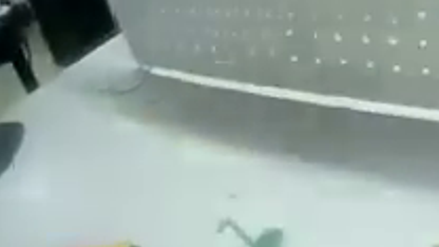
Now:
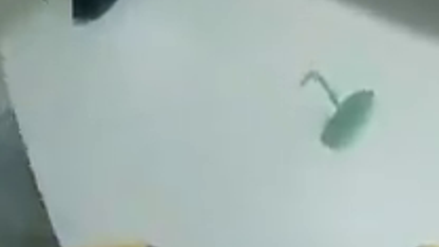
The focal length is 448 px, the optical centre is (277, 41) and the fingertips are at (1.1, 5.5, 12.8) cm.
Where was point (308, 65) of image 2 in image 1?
[219, 213]
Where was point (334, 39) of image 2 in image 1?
[235, 184]
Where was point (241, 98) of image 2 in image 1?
out of view
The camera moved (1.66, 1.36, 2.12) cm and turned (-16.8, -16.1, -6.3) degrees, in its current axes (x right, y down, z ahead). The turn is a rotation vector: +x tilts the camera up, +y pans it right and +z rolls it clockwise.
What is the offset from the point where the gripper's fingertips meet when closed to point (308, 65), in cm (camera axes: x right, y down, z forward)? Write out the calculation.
Same point in image 1: (219, 213)
Lens distortion: too large to triangulate
Estimated depth ≈ 33.4 cm
Right of the camera = (x − centre x) × depth / focal length = (308 − 277) × 33.4 / 448 = 2.3 cm
Down from the camera = (y − centre y) × depth / focal length = (65 − 41) × 33.4 / 448 = 1.8 cm
From the fingertips = (right, down, depth) − fingertips = (2.3, 1.8, 33.4) − (1.1, 5.5, 12.8) = (1.2, -3.7, 20.6) cm
Between the fingers? no
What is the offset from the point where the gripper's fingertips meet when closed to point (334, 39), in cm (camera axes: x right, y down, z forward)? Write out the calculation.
Same point in image 1: (235, 184)
Lens distortion: too large to triangulate
Estimated depth ≈ 34.9 cm
Right of the camera = (x − centre x) × depth / focal length = (334 − 277) × 34.9 / 448 = 4.4 cm
Down from the camera = (y − centre y) × depth / focal length = (39 − 41) × 34.9 / 448 = -0.2 cm
From the fingertips = (right, down, depth) − fingertips = (4.4, -0.2, 34.9) − (1.1, 5.5, 12.8) = (3.3, -5.7, 22.1) cm
Between the fingers? no
